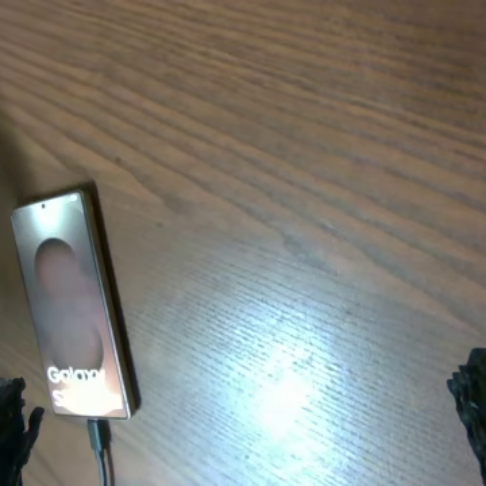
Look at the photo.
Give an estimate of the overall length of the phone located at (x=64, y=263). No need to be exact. 160 mm
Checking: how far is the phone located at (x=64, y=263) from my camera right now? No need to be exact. 306 mm
